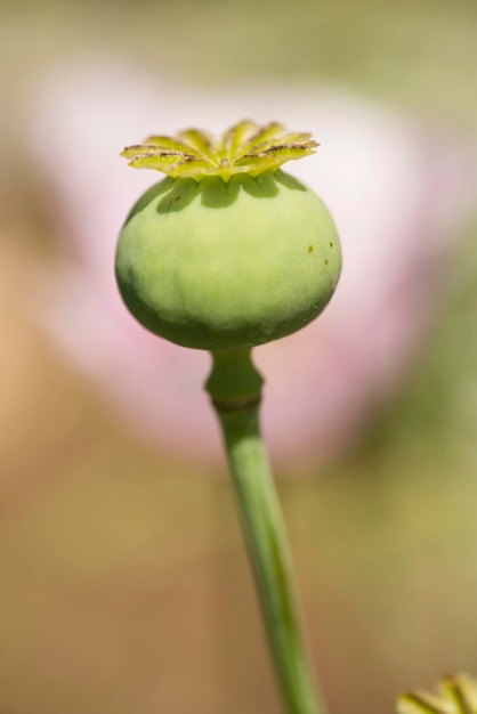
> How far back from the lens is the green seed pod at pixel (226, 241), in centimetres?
24.0 cm from the camera.
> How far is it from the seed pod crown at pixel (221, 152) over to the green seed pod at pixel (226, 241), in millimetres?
30 mm
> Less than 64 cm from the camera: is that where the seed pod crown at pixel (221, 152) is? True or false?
True.
